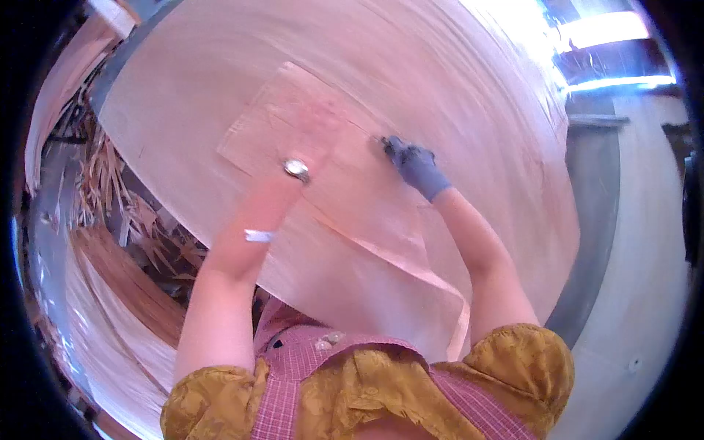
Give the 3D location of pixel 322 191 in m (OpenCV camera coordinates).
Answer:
(-0.072, -0.040, 0.468)

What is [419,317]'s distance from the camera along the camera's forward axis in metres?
0.59

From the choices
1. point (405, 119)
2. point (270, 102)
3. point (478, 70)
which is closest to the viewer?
point (270, 102)

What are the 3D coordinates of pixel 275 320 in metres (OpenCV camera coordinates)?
(-0.234, 0.315, 0.567)

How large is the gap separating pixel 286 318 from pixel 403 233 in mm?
406

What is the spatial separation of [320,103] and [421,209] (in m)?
0.35

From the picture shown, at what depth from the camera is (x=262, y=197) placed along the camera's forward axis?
1.412ft

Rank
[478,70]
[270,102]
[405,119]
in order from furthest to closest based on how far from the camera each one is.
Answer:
[478,70]
[405,119]
[270,102]

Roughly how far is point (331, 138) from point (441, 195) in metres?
0.25

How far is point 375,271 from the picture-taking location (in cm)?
53.5

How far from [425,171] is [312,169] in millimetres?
234

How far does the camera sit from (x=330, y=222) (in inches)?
18.99

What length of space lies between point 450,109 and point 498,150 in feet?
0.75

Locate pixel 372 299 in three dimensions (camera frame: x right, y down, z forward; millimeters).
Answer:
(42, 229, 552)

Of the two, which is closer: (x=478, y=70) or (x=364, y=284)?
(x=364, y=284)

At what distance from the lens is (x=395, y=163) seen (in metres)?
0.48

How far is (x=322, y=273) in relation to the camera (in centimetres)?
50.2

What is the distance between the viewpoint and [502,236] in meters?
0.65

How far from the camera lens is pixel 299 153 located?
1.446 ft

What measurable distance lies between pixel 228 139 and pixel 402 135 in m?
0.40

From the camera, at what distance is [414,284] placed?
22.06 inches

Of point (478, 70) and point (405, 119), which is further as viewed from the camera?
point (478, 70)
